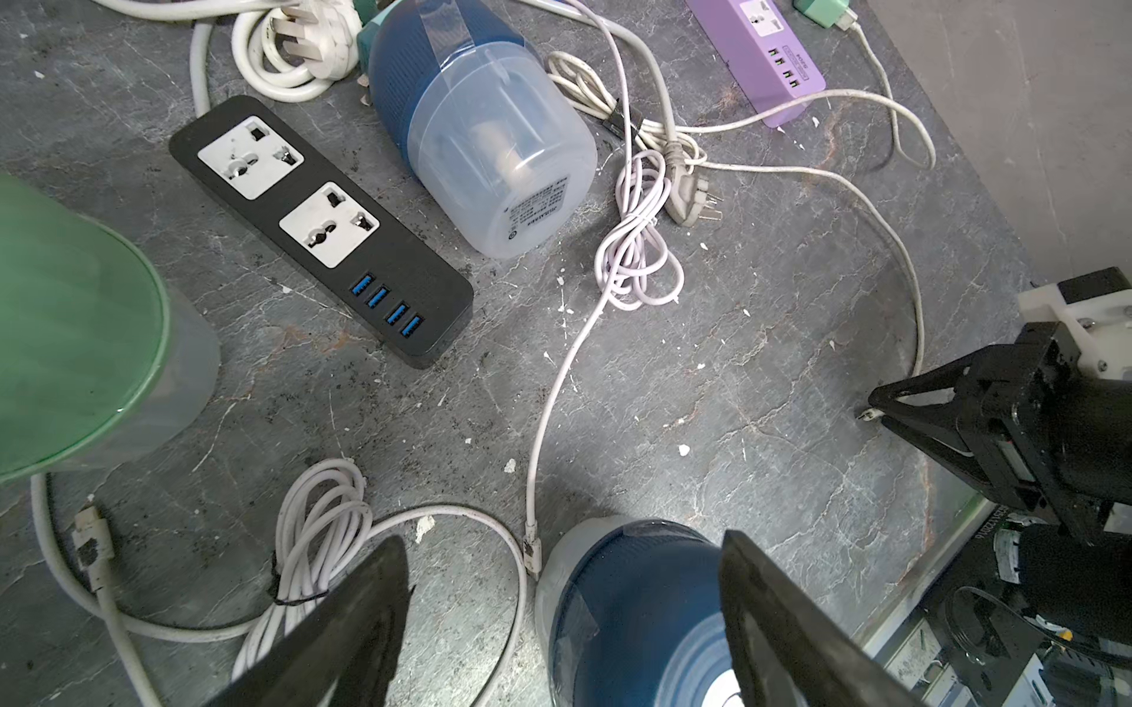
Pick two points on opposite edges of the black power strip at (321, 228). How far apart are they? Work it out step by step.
Physical size ~ 4.8 cm
Opposite edges: (294, 260), (359, 186)
Size in pixels = sqrt((359 - 294)**2 + (260 - 186)**2) = 98 px
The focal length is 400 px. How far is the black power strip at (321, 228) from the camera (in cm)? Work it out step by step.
Depth = focal length * physical size / size in pixels = 400 * 4.8 / 98 = 19.6 cm
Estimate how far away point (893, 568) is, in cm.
27.4
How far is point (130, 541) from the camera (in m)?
0.174
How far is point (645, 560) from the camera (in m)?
0.141
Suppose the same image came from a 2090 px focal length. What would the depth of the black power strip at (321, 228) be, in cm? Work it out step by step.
Depth = focal length * physical size / size in pixels = 2090 * 4.8 / 98 = 102.4 cm
